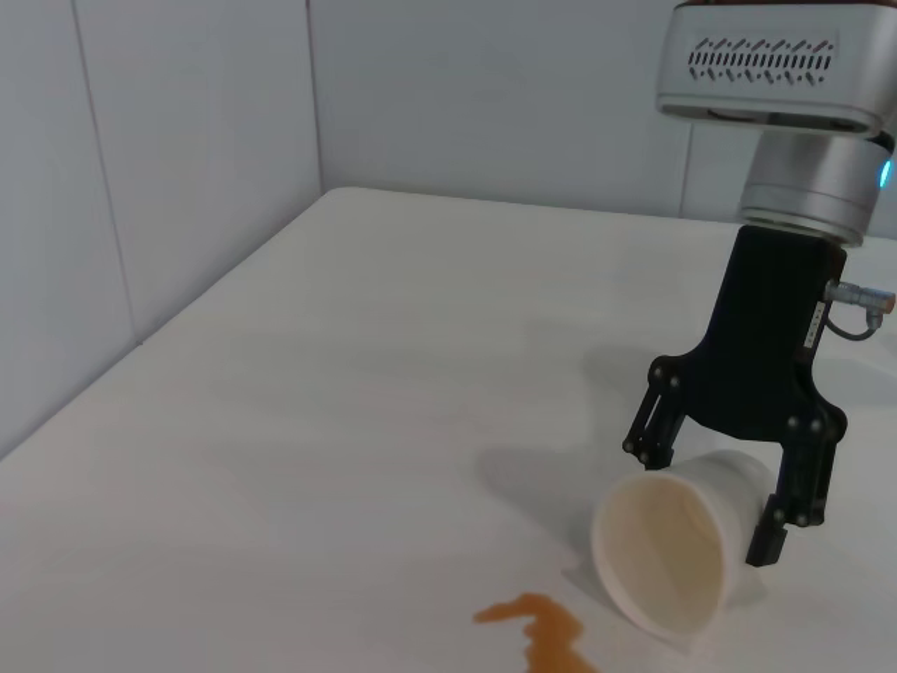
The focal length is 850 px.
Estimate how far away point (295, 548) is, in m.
0.442
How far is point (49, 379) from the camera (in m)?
0.544
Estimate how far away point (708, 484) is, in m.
0.396
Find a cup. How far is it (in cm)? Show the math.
Location: (666, 554)
Endpoints: (620, 610), (735, 451)
Apparent size = √((735 − 620)² + (610 − 451)²) = 196 px
True size ≈ 10.4 cm
Depth = focal length × true size / apparent size = 850 × 10.4 / 196 = 45.1 cm
